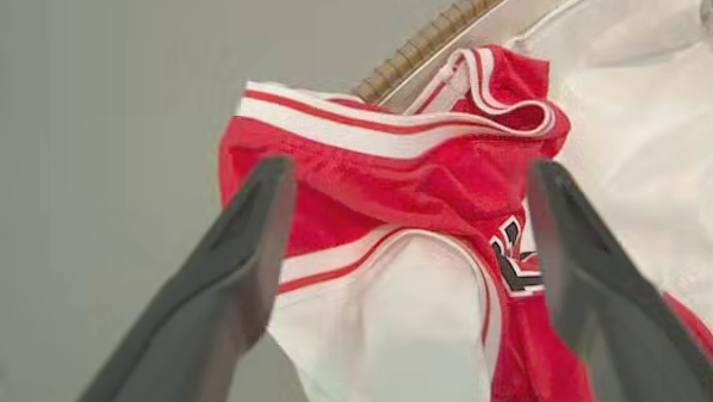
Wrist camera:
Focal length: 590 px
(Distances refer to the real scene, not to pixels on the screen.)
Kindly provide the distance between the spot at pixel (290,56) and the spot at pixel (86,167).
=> 15.9 centimetres
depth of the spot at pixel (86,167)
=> 41.2 centimetres
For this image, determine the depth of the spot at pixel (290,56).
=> 42.7 centimetres
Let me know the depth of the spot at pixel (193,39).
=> 43.6 centimetres
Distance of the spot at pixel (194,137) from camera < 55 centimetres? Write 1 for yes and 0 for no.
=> 1
